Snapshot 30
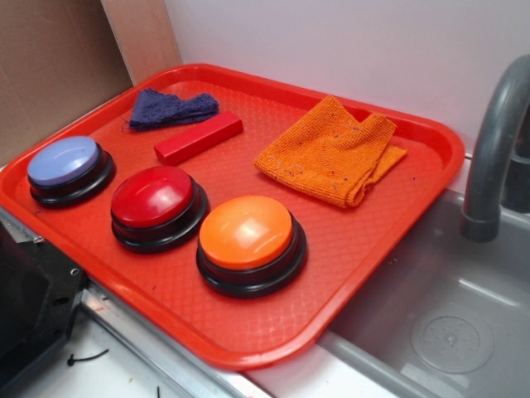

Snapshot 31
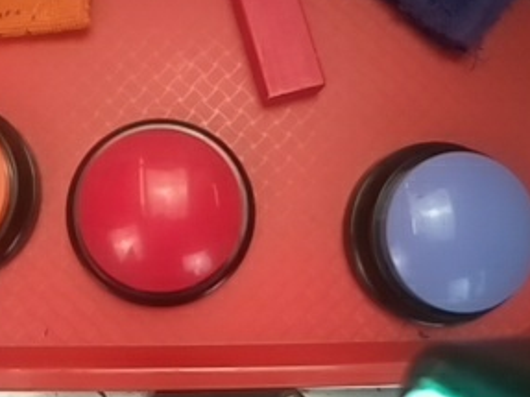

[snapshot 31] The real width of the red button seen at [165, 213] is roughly 3.1 inches.
